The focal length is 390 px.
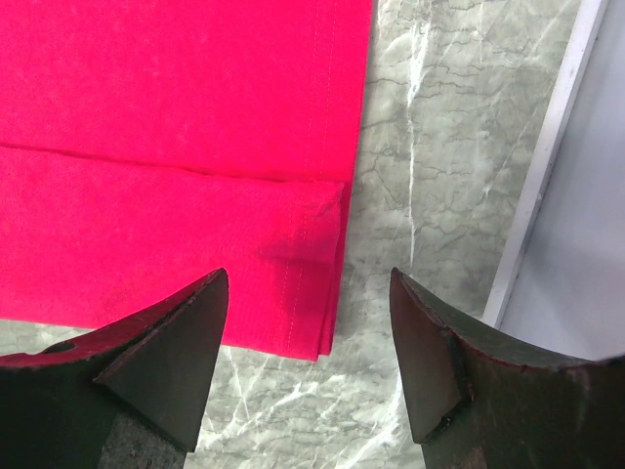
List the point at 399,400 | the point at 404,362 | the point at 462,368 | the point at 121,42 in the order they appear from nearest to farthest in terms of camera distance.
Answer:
the point at 462,368 → the point at 404,362 → the point at 121,42 → the point at 399,400

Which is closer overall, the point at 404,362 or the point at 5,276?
the point at 404,362

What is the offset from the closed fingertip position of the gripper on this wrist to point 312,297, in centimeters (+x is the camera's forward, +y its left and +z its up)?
(3.1, -0.2, -1.2)

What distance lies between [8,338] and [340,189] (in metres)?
0.20

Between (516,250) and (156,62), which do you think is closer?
(156,62)

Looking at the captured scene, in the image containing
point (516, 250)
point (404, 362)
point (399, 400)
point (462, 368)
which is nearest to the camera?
point (462, 368)

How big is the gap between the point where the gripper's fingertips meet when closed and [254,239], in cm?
3.7

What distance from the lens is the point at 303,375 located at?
0.20 metres

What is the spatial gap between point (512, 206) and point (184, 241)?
15.2 centimetres

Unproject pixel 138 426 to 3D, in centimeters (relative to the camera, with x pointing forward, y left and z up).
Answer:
(7.8, 3.8, -4.0)

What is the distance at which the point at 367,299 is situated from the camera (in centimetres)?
19.0

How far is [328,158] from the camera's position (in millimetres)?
169

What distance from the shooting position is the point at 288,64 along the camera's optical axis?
0.520 feet

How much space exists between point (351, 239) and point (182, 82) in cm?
10.1

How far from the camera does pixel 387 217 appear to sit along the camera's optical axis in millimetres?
178

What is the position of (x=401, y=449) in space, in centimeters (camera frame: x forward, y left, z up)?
(21.6, -4.6, -12.3)

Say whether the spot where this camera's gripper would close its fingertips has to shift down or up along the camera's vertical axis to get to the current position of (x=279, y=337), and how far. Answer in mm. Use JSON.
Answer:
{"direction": "down", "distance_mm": 32}

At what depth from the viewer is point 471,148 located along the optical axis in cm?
16.8

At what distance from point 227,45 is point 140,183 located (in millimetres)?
71

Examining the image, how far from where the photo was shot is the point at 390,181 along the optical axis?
0.567 ft

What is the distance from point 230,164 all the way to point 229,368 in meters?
0.11

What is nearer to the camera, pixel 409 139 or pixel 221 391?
pixel 409 139

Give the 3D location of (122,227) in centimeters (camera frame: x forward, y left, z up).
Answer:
(17.7, 9.2, 0.3)

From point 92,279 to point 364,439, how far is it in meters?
0.17

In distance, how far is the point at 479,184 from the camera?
172 mm

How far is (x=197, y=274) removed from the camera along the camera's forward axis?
182mm

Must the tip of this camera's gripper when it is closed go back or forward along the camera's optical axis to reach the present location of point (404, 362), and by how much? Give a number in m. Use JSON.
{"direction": "back", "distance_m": 0.028}
